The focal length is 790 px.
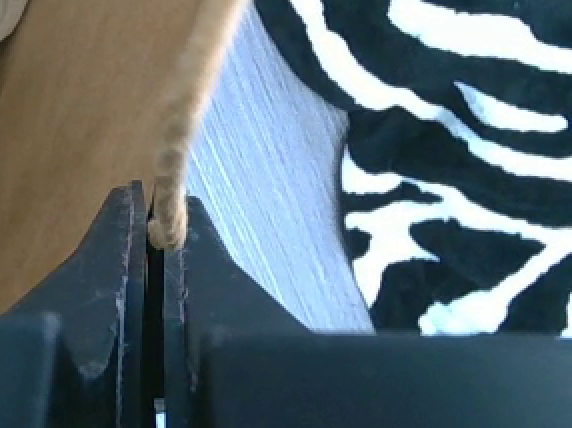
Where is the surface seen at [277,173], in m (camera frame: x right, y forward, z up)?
(-0.006, 0.489, 0.026)

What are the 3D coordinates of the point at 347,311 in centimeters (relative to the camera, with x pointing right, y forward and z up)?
(3.8, 54.0, -6.3)

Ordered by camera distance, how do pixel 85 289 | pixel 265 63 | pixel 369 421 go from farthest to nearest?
pixel 265 63, pixel 85 289, pixel 369 421

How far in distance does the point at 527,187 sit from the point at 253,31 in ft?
0.588

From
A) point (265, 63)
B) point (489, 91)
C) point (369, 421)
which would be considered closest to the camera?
point (369, 421)

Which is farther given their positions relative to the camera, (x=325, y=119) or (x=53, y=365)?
(x=325, y=119)

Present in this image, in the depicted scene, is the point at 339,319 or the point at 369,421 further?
the point at 339,319

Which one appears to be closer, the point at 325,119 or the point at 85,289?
the point at 85,289

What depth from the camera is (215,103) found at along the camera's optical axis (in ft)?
1.486

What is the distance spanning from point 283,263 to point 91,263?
0.400 m

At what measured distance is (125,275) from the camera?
9.7 cm

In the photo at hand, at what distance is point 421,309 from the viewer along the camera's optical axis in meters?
0.545

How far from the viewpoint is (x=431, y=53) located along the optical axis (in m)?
0.440

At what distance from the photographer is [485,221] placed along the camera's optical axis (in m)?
0.483

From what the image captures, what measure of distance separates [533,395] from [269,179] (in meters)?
0.451

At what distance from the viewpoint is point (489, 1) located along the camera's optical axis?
416 millimetres

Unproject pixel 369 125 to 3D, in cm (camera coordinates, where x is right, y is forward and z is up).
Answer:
(5.1, 50.3, 5.7)

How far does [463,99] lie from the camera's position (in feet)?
1.491

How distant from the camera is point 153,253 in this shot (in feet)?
0.358

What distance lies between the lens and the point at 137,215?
12.2cm

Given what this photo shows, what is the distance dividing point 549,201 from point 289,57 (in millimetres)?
169

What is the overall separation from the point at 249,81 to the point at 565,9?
17.5 cm

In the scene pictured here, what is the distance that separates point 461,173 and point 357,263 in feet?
0.317
